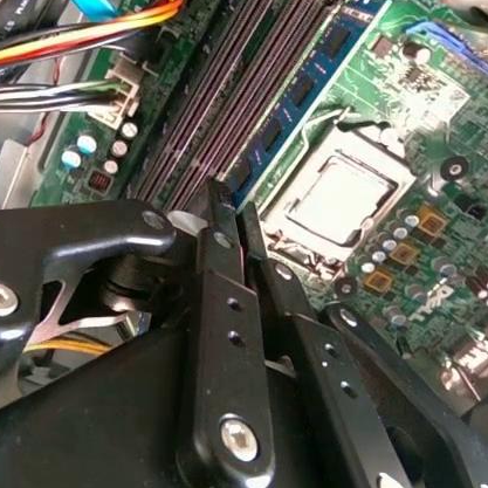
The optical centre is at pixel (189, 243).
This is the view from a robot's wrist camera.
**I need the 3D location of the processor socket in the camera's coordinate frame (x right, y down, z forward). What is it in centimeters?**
(6.9, -2.6, 19.9)

